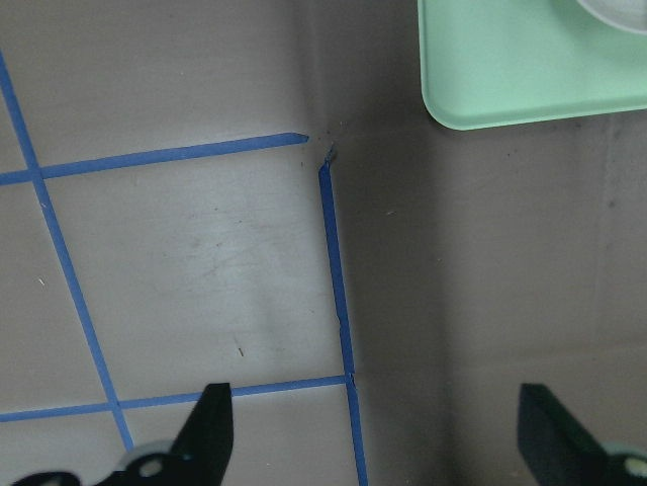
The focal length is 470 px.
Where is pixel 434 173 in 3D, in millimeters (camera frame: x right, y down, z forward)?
(87, -59, 403)

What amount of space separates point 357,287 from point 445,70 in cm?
20.0

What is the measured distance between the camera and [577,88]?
1.247 feet

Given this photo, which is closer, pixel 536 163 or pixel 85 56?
pixel 85 56

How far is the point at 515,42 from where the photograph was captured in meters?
0.367

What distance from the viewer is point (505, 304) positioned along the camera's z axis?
446 millimetres

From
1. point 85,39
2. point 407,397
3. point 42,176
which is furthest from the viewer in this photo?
point 407,397

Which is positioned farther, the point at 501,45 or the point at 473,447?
the point at 473,447

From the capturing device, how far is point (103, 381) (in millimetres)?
468

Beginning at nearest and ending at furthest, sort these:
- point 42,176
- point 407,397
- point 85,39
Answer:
point 85,39 → point 42,176 → point 407,397

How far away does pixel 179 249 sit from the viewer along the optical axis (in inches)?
16.58

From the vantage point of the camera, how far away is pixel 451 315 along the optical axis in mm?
450

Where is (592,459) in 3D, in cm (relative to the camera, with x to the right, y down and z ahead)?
(5.4, 4.5, 9.8)

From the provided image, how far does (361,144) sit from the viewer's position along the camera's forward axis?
0.393m

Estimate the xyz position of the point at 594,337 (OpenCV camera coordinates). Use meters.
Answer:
(0.257, 0.093, 0.461)

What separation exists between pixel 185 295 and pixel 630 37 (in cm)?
42.9

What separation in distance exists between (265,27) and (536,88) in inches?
8.65

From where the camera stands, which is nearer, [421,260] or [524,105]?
[524,105]

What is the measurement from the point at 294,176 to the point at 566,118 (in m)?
0.230

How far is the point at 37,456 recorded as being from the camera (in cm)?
50.1

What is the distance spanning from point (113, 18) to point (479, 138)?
0.990 ft

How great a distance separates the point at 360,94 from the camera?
379mm
